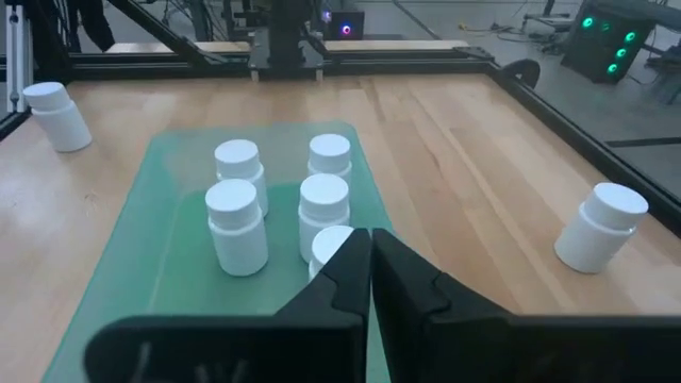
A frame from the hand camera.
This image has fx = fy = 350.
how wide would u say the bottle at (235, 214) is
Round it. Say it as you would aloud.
four centimetres
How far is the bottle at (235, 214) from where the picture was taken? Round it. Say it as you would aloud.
twenty-four centimetres
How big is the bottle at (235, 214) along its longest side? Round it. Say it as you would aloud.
eight centimetres
